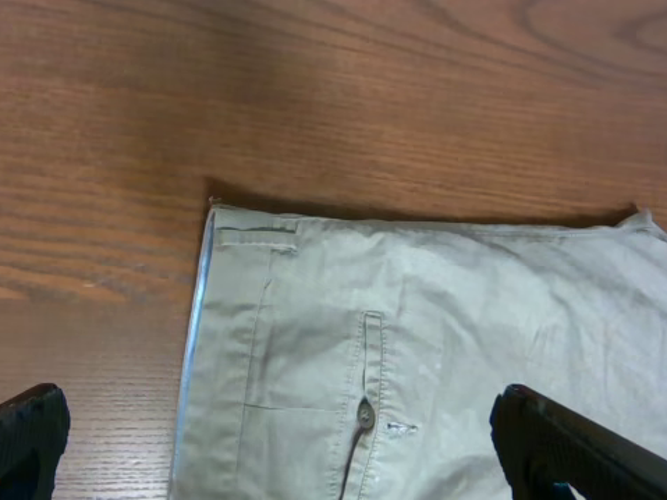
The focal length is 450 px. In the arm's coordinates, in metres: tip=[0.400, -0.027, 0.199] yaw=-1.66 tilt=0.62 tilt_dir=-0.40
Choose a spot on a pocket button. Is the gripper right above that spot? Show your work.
Pocket button: pixel (364, 411)
Going straight down, the gripper lands at: (216, 343)
Offset right in the picture ≈ 0.096 m
Offset up in the picture ≈ -0.044 m
Picture right, in the arm's axes = (cos(yaw), sin(yaw)) = (cos(-1.66), sin(-1.66)) = (-0.089, -0.996)
Picture up, in the arm's axes = (-sin(yaw), cos(yaw)) = (0.996, -0.089)
Move = offset right × picture right + offset up × picture up = 0.096 × (-0.089, -0.996) + (-0.044) × (0.996, -0.089) = (-0.052, -0.092) m
New position = tip + move = (0.400, -0.027) + (-0.052, -0.092) = (0.348, -0.119) m
Length of the move = √((-0.052)² + (-0.092)²) = 0.106 m
Lined up (within 0.02 m)? 0.106 ≥ 0.02, so no
